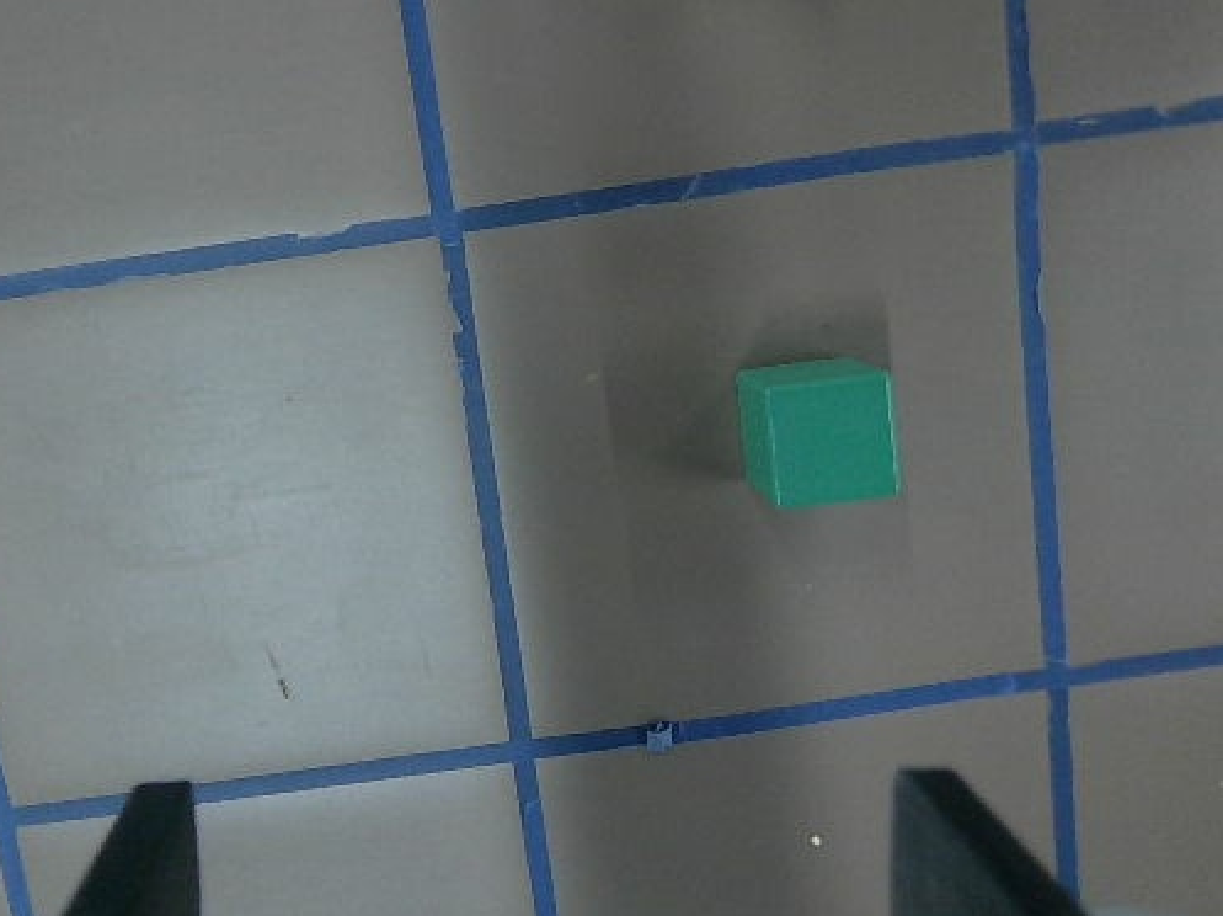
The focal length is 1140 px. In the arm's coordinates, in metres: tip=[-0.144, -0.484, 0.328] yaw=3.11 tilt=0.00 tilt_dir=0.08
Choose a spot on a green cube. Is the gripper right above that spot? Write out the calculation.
Green cube: pixel (818, 434)
Where the gripper would land: (483, 436)
Gap right in the image ≈ 0.128 m
Gap up in the image ≈ 0.006 m
Image right, in the arm's axes = (cos(yaw), sin(yaw)) = (cos(3.11), sin(3.11)) = (-1.000, 0.032)
Image up, in the arm's axes = (-sin(yaw), cos(yaw)) = (-0.032, -1.000)
Move = gap right × image right + gap up × image up = 0.128 × (-1.000, 0.032) + 0.006 × (-0.032, -1.000) = (-0.128, -0.002) m
Target = tip + move = (-0.144, -0.484) + (-0.128, -0.002) = (-0.272, -0.486) m
Distance to move = √((-0.128)² + (-0.002)²) = 0.128 m
Lined up (within 0.02 m)? 0.128 ≥ 0.02, so no
